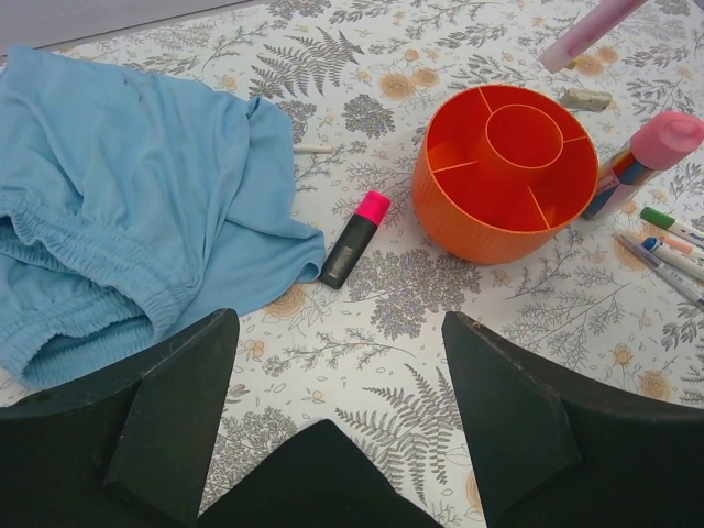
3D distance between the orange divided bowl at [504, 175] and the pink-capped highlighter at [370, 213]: 12.7 cm.
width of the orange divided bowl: 16.4 cm.
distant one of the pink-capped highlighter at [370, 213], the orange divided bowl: The pink-capped highlighter.
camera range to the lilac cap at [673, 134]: 34.7 cm.
